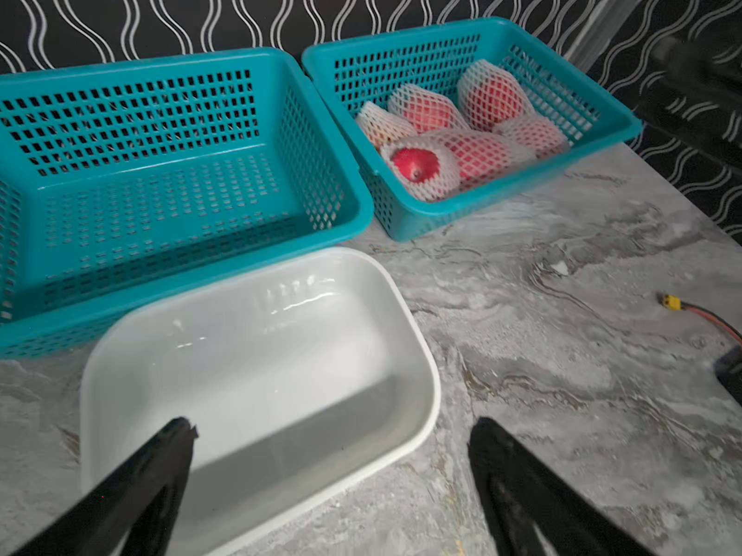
Q1. how far ahead along the gripper direction is the white tub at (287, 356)
A1. about 166 millimetres

Q2. Determine the axial distance between the fingertips and the teal basket at (95, 188).
A2. about 302 millimetres

Q3. Is the gripper to the left of the white tub in the image? Write 1 for yes and 0 for no.
A3. 0

Q4. Estimate how far the teal basket at (95, 188) sits to the left or right of the gripper tips.
A4. 282 millimetres left

